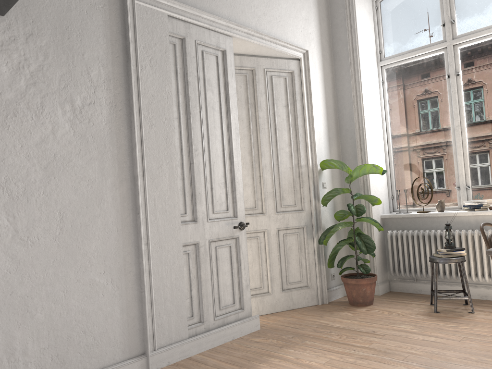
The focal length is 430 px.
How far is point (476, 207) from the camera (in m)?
4.616
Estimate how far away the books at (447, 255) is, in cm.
430.5
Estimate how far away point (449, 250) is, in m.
4.287
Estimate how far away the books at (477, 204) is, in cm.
461.6
